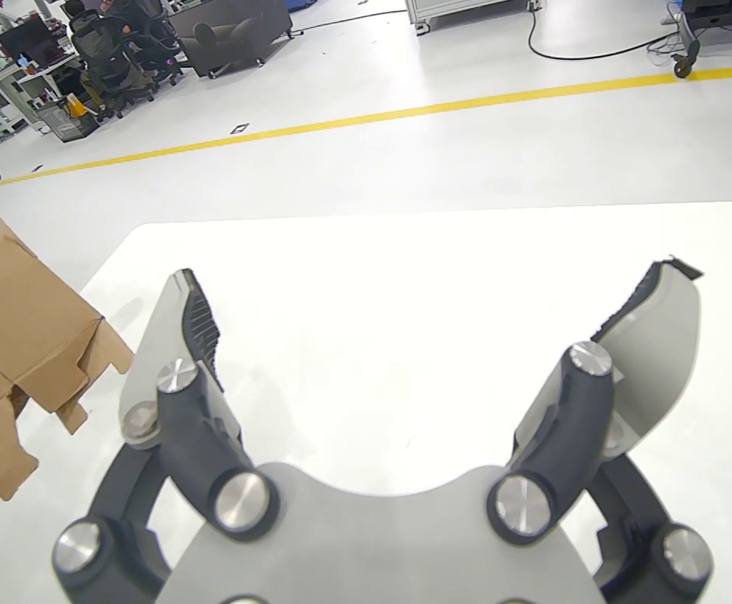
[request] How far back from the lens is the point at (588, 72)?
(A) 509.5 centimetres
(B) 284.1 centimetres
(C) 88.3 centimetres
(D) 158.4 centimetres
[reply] D
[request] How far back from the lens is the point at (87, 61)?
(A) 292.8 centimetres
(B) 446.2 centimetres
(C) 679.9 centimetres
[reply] A
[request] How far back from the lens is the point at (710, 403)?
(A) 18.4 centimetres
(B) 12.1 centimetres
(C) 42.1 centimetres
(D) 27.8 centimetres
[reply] D
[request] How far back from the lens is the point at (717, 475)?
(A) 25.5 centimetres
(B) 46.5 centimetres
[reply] A
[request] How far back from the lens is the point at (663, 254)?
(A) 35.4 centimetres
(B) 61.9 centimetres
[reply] A
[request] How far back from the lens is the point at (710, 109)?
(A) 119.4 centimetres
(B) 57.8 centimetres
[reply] A
